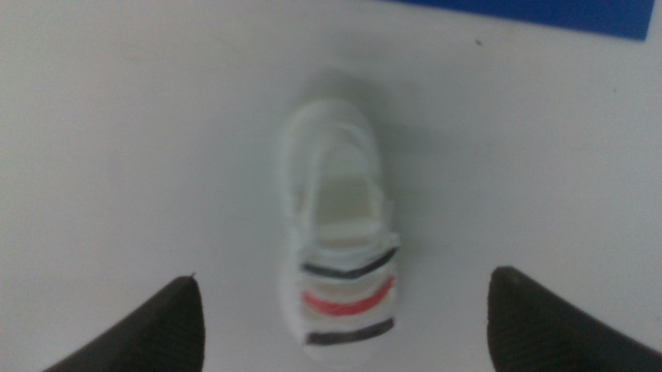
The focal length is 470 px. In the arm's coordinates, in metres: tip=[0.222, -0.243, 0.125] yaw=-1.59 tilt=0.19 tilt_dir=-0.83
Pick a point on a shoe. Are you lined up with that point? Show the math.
Shoe: pixel (336, 243)
Where the gripper would land: (313, 204)
Error right in the image ≈ 0.008 m
Error up in the image ≈ -0.018 m
Image right, in the arm's axes = (cos(yaw), sin(yaw)) = (cos(-1.59), sin(-1.59)) = (-0.019, -1.000)
Image up, in the arm's axes = (-sin(yaw), cos(yaw)) = (1.000, -0.019)
Move = error right · image right + error up · image up = 0.008 · (-0.019, -1.000) + (-0.018) · (1.000, -0.019) = (-0.018, -0.008) m
Goal = tip + move = (0.222, -0.243) + (-0.018, -0.008) = (0.204, -0.251) m
Distance to move = √((-0.018)² + (-0.008)²) = 0.01970 m
Lined up (within 0.02 m)? 0.01970 < 0.02, so yes
